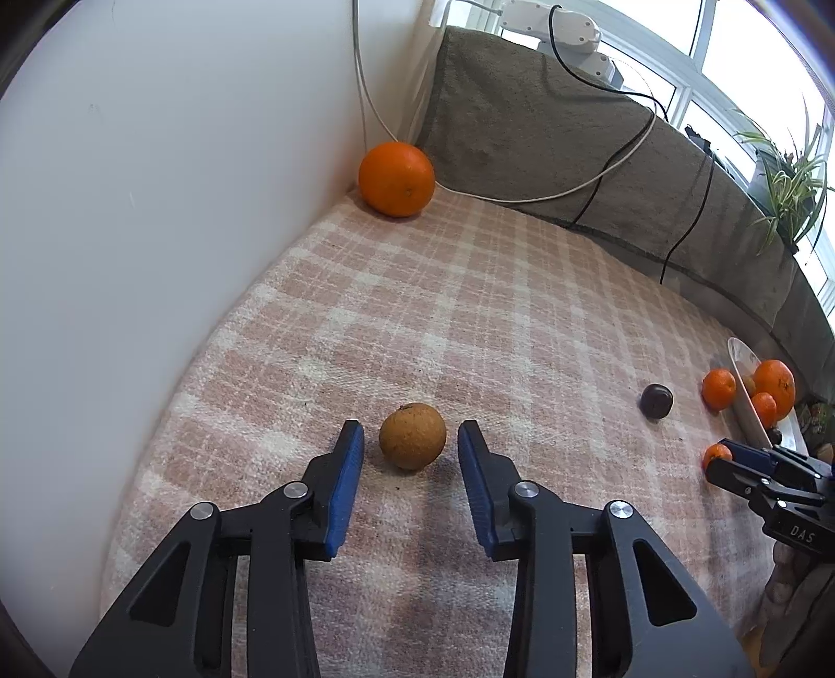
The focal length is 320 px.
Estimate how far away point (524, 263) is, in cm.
24.9
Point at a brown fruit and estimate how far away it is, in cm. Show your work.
Position in the image: (413, 434)
Opposite edges: (385, 457), (440, 416)
Size in the image = √((440 − 385)² + (457 − 416)²) = 69 px
Physical size ≈ 2.5 cm
Distance = focal length × physical size ÷ size in the image = 320 × 2.5 ÷ 69 = 11.6 cm
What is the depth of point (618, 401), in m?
0.167
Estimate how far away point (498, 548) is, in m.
0.063
